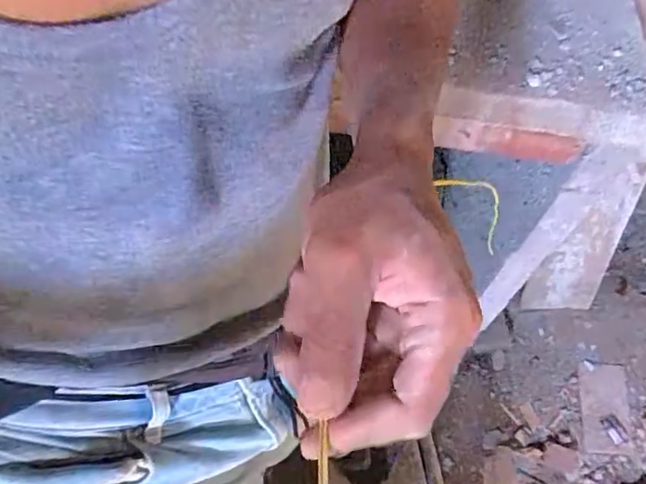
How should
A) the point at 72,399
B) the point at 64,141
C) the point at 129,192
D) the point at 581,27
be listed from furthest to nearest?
the point at 581,27
the point at 72,399
the point at 129,192
the point at 64,141

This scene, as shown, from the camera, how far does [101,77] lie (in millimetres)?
228

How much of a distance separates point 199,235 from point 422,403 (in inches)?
6.65

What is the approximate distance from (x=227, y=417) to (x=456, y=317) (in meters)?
0.303

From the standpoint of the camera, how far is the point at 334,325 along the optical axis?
0.743 feet

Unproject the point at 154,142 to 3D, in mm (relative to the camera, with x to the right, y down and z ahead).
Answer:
(-73, -43, 267)

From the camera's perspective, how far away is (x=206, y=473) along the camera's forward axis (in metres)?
0.444

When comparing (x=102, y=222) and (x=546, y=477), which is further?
(x=546, y=477)

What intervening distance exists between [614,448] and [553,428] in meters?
0.176

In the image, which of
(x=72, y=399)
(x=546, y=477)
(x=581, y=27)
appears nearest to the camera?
(x=72, y=399)

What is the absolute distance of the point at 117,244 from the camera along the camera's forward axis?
0.309 m

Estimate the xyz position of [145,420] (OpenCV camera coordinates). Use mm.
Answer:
(-125, 130, 412)

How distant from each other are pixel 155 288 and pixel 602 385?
1455 millimetres

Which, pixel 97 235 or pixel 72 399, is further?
pixel 72 399

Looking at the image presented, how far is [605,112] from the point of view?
695 mm

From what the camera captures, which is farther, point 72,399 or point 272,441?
point 272,441

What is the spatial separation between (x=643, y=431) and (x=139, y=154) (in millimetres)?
1575

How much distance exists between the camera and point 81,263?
318mm

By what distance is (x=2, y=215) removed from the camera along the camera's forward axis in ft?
0.935

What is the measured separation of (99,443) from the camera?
40.7 cm

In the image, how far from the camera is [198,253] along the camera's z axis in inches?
13.20

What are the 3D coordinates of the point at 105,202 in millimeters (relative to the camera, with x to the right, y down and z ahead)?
(-101, -17, 287)

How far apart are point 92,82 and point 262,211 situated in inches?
5.47
